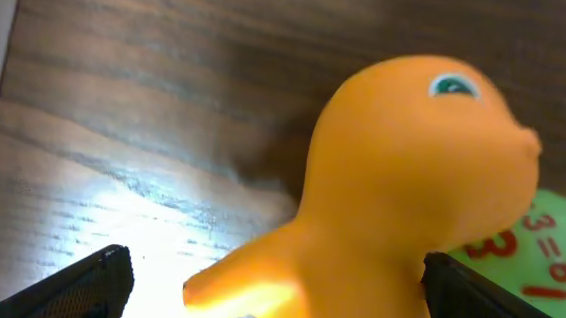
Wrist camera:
Tell me which of the spot at pixel (519, 253) and the spot at pixel (30, 163) is more distant from the lens.
=> The spot at pixel (30, 163).
For this image, determine the depth of the spot at pixel (153, 208).
=> Roughly 14.4cm.
Now determine: the spot at pixel (262, 38) or the spot at pixel (355, 217), which is farther from the camera?
=> The spot at pixel (262, 38) lies farther out.
is the spot at pixel (423, 286) behind the spot at pixel (411, 8) depth-wise
=> no
what's the real distance the close orange toy seen at (395, 173) to the spot at pixel (355, 217)
=> Close to 1.6cm.
Measure the spot at pixel (30, 163) to the spot at pixel (423, 286), straight line.
=> Around 15.2cm.
